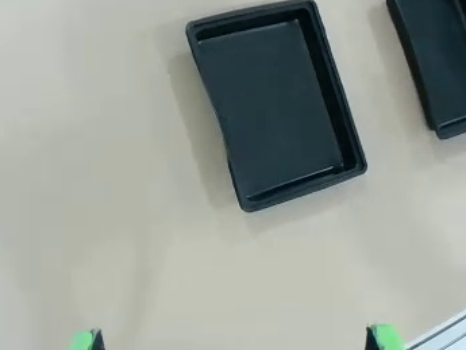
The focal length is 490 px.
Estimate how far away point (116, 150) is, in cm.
45.2
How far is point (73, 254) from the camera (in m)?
0.44
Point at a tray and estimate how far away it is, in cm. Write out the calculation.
Location: (264, 57)
Edges: (248, 8), (306, 194)
Apparent span = sqrt((306 - 248)^2 + (194 - 8)^2) = 195 px
Real span: about 19.2 cm
Distance from the camera = focal length * real span / apparent span = 490 * 19.2 / 195 = 48.2 cm
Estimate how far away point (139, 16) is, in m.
0.46
